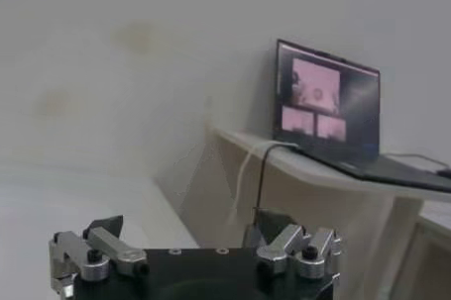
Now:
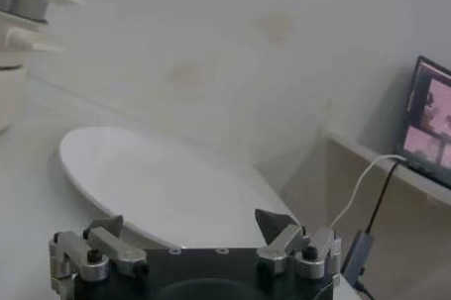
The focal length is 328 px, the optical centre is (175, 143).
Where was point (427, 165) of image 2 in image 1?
[305, 140]
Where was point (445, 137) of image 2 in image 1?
[316, 109]
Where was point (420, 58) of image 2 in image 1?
[279, 41]
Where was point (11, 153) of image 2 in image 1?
out of view
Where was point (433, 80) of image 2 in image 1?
[295, 59]
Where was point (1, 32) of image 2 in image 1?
out of view
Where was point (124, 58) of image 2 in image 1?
out of view
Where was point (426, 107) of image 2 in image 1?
[294, 86]
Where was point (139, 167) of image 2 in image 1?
out of view
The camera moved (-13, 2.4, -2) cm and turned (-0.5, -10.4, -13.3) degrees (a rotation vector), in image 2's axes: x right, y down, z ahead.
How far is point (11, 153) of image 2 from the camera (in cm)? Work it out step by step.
In image 1: out of view, so can't triangulate
Estimated depth ≈ 38.8 cm
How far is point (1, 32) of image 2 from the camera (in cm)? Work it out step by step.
In image 1: out of view, so can't triangulate
Estimated depth ≈ 32.1 cm
